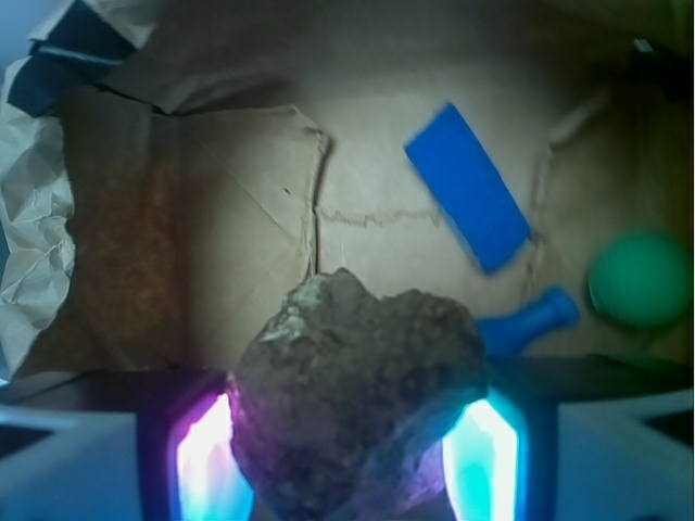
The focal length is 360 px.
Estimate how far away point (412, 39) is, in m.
0.162
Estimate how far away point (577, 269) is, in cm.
15.8
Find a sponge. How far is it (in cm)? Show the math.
Location: (481, 211)
Opposite edges: (429, 125), (510, 258)
Apparent span = √((510 − 429)² + (258 − 125)²) = 156 px
True span ≈ 7.1 cm
Distance from the camera = focal length × true span / apparent span = 360 × 7.1 / 156 = 16.4 cm
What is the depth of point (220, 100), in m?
0.196
